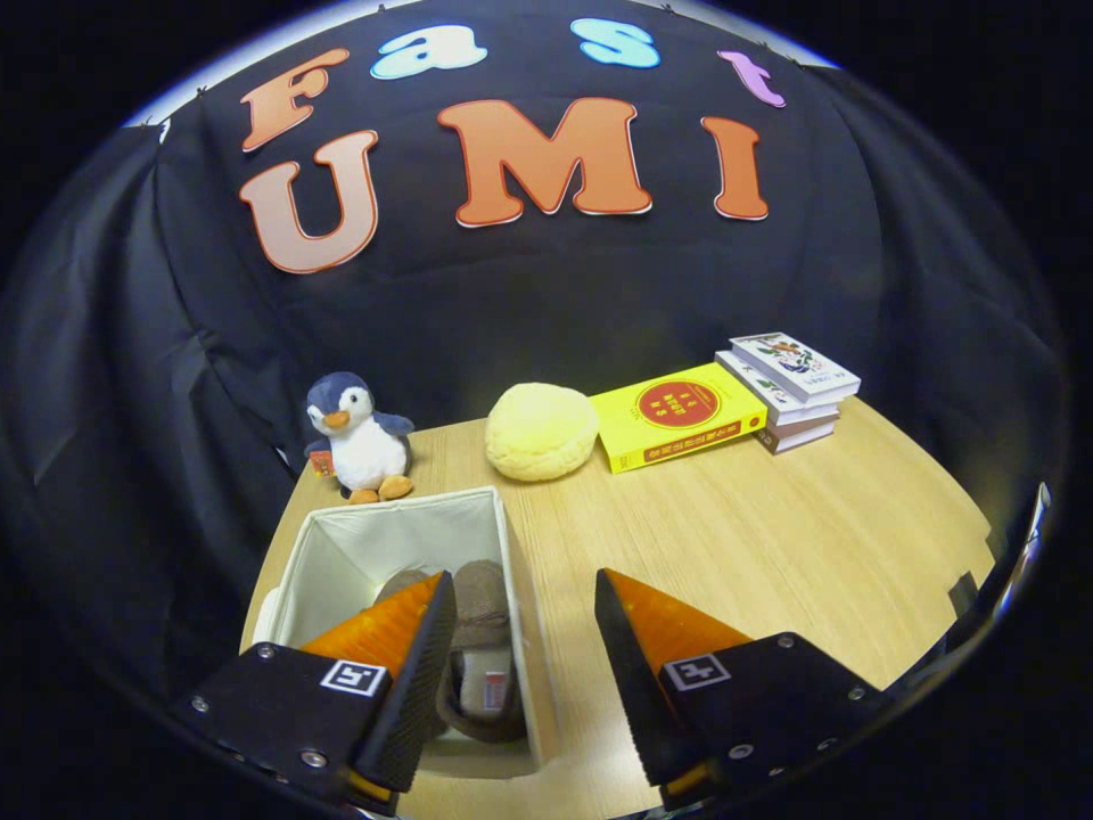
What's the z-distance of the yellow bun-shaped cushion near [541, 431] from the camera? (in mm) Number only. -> 476
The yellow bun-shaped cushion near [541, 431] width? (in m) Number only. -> 0.149
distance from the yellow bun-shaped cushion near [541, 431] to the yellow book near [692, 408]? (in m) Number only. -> 0.249
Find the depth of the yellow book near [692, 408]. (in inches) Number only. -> 21.2
